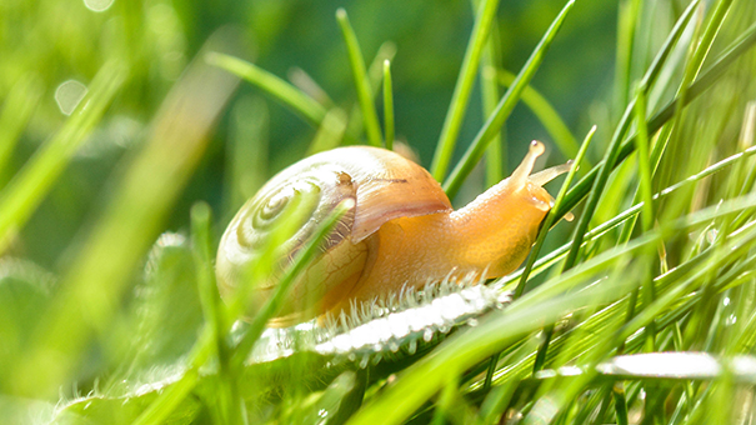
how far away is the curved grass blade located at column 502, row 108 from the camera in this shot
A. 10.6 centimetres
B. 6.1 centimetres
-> B
